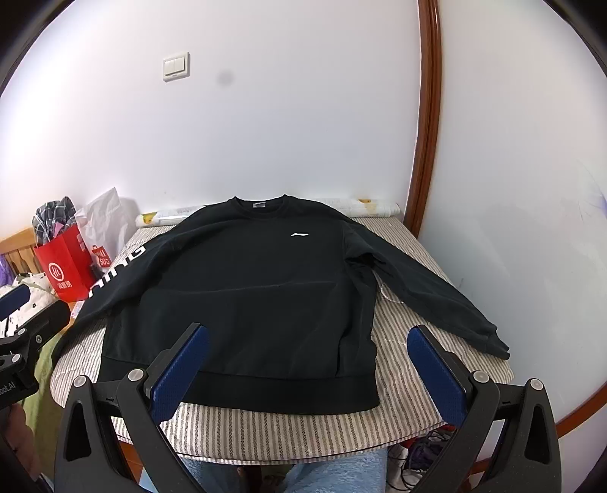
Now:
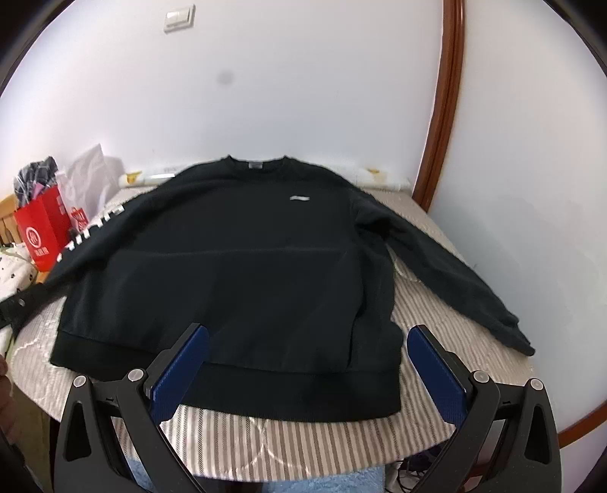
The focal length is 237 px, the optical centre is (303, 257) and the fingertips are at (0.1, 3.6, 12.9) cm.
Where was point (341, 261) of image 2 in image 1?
[333, 291]
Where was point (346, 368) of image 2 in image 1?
[335, 374]
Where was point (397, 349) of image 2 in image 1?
[372, 359]
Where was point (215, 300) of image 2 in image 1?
[235, 328]
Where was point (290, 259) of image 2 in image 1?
[291, 292]
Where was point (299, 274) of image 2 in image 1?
[299, 304]
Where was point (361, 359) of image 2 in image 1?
[346, 368]
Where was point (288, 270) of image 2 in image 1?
[290, 301]
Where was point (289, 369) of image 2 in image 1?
[293, 377]
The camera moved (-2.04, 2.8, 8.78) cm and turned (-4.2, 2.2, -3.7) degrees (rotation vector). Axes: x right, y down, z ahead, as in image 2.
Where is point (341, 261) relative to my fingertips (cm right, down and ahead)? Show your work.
Match in image 1: (333, 291)
Lens distortion: small
With the camera's turn undone = (333, 291) rotated by (4.2, -2.2, 3.7) degrees = (322, 275)
Disparity in x = 322 - 341 = -19 px
Pixels from centre = 322 - 303 = 19 px
Depth = (focal length × move right - pixels from centre × move ahead) / disparity = (237 × (-2.04) - 19 × 8.78) / (-19) = (-483.48 - 166.82) / (-19) = -650.3 / (-19) = 34.2 cm
Right of the camera = (x - centre x) × depth / focal length = (341 - 303) × 34.2 / 237 = 5.5 cm
Down from the camera = (y - centre y) × depth / focal length = (261 - 257) × 34.2 / 237 = 0.6 cm
From the fingertips = (right, down, depth) - fingertips = (5.5, 0.6, 34.2) - (0.1, 3.6, 12.9) = (5.4, -3.0, 21.3) cm
Would closing now pinch that exact spot? no
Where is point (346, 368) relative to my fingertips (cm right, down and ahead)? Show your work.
Match in image 1: (335, 374)
Lens distortion: small
With the camera's turn undone = (335, 374) rotated by (4.2, -2.2, 3.7) degrees = (318, 354)
Disparity in x = 318 - 346 = -28 px
Pixels from centre = 318 - 303 = 15 px
Depth = (focal length × move right - pixels from centre × move ahead) / disparity = (237 × (-2.04) - 15 × 8.78) / (-28) = (-483.48 - 131.7) / (-28) = -615.18 / (-28) = 22.0 cm
Right of the camera ≈ 4.4 cm
Down from the camera ≈ 11.3 cm
From the fingertips = (right, down, depth) - fingertips = (4.4, 11.3, 22.0) - (0.1, 3.6, 12.9) = (4.3, 7.7, 9.1) cm
Would closing now pinch that exact spot? no
